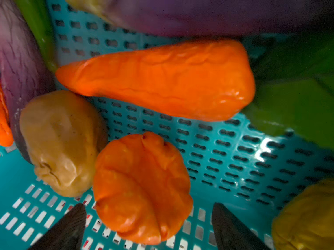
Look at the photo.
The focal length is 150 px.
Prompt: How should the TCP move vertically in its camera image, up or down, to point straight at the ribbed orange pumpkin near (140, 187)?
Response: up

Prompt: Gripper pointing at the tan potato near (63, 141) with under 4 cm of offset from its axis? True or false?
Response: false

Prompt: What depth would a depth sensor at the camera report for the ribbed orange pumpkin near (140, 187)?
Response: 9.0 cm

